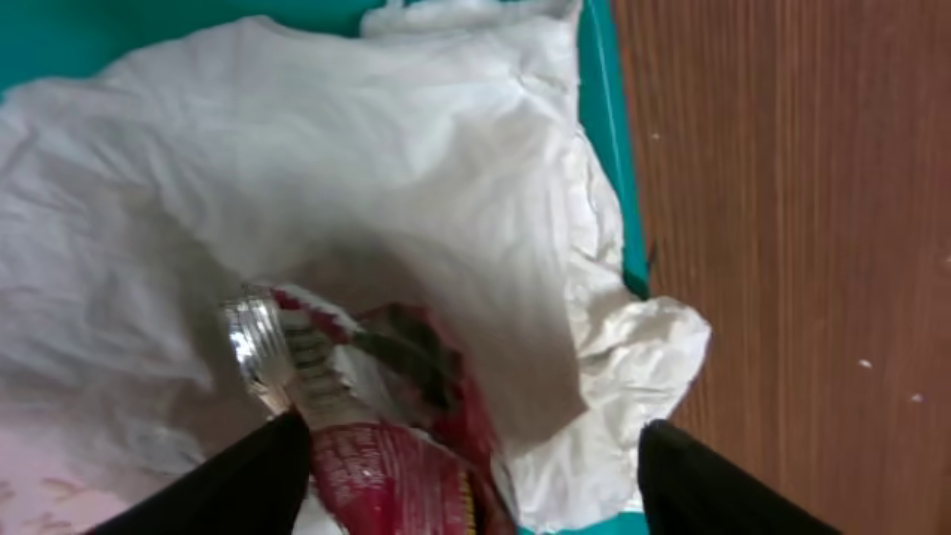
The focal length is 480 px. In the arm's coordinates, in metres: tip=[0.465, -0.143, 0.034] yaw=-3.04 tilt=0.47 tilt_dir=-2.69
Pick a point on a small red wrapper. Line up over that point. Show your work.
Small red wrapper: at (378, 445)
Where the gripper would land: (469, 436)
Error right in the picture ~ -0.017 m
Error up in the picture ~ -0.001 m
Picture right, in the arm's axes = (cos(yaw), sin(yaw)) = (cos(-3.04), sin(-3.04)) = (-0.995, -0.101)
Picture up, in the arm's axes = (-sin(yaw), cos(yaw)) = (0.101, -0.995)
Move = error right * picture right + error up * picture up = -0.017 * (-0.995, -0.101) + (-0.001) * (0.101, -0.995) = (0.017, 0.003) m
Target = tip + move = (0.465, -0.143) + (0.017, 0.003) = (0.482, -0.140) m
Distance to move = sqrt(0.017**2 + 0.003**2) = 0.017 m
Lined up already (within 0.02 m)? 0.017 < 0.02, so yes
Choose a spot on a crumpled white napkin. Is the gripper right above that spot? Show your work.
Crumpled white napkin: at (372, 164)
Where the gripper would land: (469, 436)
Error right in the picture ~ -0.012 m
Error up in the picture ~ 0.051 m
Picture right, in the arm's axes = (cos(yaw), sin(yaw)) = (cos(-3.04), sin(-3.04)) = (-0.995, -0.101)
Picture up, in the arm's axes = (-sin(yaw), cos(yaw)) = (0.101, -0.995)
Move = error right * picture right + error up * picture up = -0.012 * (-0.995, -0.101) + 0.051 * (0.101, -0.995) = (0.017, -0.050) m
Target = tip + move = (0.465, -0.143) + (0.017, -0.050) = (0.482, -0.193) m
Distance to move = sqrt(0.017**2 + (-0.050)**2) = 0.053 m
Lined up (within 0.02 m)? 0.053 >= 0.02, so no
